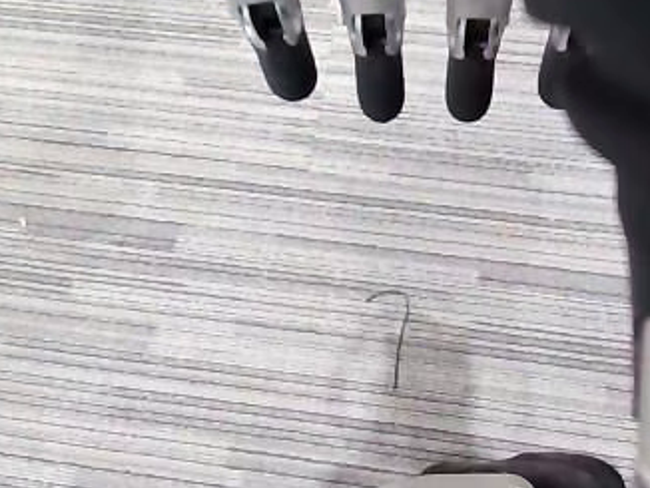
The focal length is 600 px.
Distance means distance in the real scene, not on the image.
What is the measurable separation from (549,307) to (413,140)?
230mm

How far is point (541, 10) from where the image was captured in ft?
0.211

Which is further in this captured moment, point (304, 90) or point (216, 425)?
point (216, 425)

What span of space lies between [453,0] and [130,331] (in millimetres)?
570

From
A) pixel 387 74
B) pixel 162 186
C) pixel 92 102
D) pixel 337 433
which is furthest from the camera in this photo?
pixel 92 102

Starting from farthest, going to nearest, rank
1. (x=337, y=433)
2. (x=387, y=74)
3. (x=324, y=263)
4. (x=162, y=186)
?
(x=162, y=186)
(x=324, y=263)
(x=337, y=433)
(x=387, y=74)

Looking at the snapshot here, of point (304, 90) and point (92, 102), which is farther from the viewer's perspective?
point (92, 102)

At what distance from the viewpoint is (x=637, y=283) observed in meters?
0.068

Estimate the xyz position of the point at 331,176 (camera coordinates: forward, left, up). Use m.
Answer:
(0.656, -0.009, 0.072)

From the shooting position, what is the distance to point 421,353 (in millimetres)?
584

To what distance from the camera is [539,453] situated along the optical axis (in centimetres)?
53.0

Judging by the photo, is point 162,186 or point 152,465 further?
point 162,186

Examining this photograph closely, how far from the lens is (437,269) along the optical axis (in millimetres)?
604

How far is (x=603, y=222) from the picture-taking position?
1.903ft

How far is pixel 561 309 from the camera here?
1.852 ft

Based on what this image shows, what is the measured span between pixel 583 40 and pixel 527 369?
0.543m

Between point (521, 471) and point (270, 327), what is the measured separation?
0.279 meters

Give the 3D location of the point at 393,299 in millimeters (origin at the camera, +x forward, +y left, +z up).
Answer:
(605, -70, -56)

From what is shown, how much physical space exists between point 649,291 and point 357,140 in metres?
0.608

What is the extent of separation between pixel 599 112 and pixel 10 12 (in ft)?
2.839

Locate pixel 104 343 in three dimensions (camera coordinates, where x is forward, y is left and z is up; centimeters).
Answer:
(65.2, 21.3, -10.0)

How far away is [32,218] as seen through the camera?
708mm

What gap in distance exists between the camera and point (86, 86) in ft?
2.441
